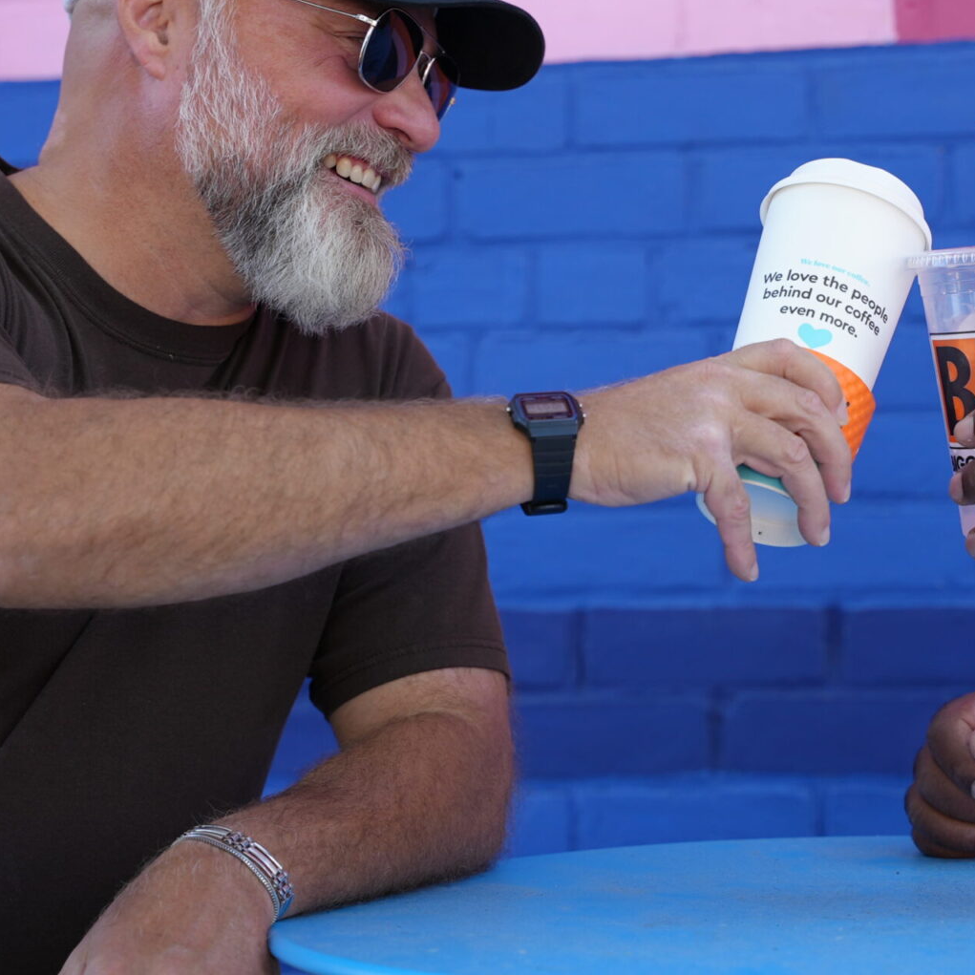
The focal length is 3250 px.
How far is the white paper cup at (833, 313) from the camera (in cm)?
170.4
